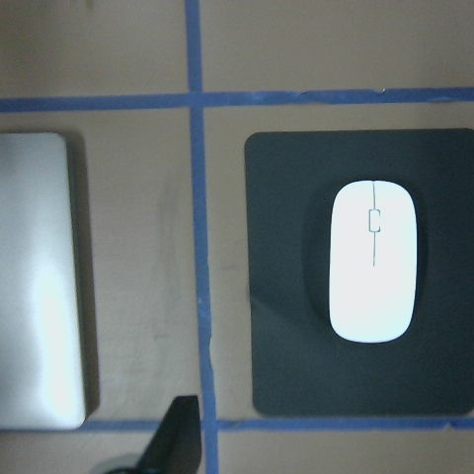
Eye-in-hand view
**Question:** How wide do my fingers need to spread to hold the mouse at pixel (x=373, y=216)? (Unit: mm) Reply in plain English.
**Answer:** Around 58 mm, I'd say.

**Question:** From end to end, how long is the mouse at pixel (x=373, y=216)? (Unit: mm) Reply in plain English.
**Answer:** 111 mm, roughly.

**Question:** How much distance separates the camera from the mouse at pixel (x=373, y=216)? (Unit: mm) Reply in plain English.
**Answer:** Estimated at 306 mm.

